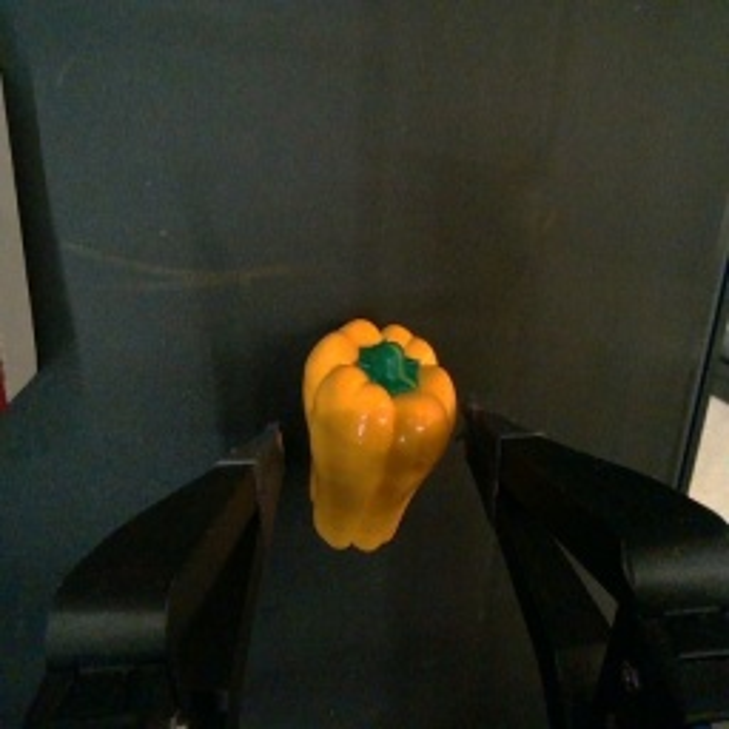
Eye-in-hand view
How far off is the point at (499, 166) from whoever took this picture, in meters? Roughly 0.162 m from the viewpoint.
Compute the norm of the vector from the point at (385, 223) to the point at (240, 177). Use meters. Just about 0.050 m.
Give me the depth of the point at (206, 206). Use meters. About 0.143 m from the camera.
